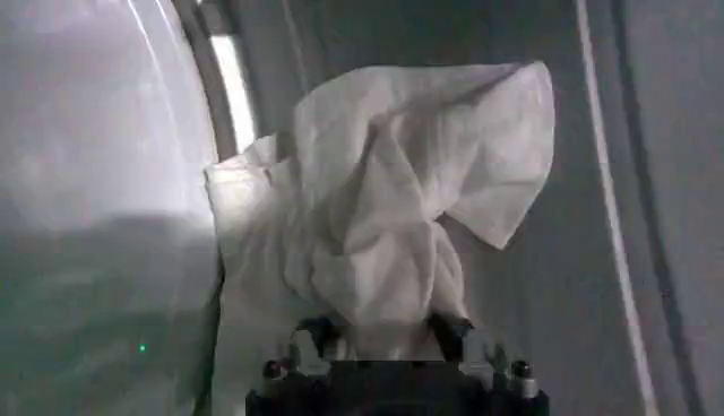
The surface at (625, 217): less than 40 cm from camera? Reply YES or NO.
YES
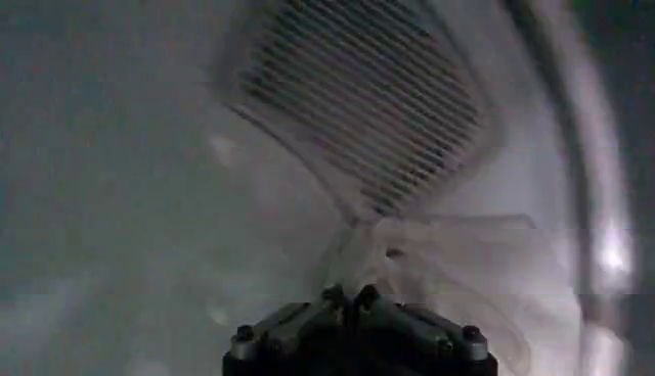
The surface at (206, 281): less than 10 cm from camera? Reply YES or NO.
NO
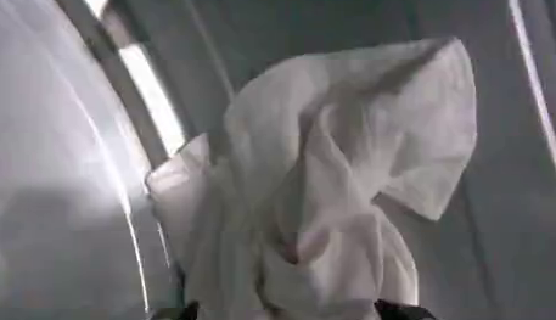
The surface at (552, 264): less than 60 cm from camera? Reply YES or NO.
YES
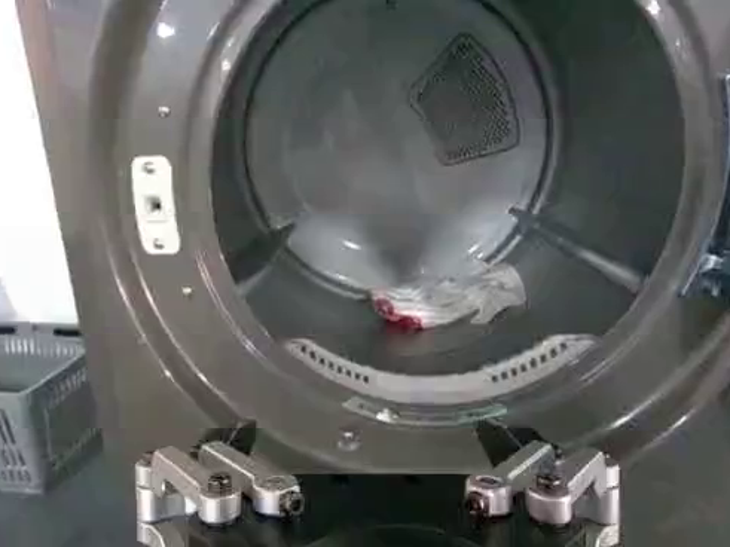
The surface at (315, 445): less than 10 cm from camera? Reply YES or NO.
NO
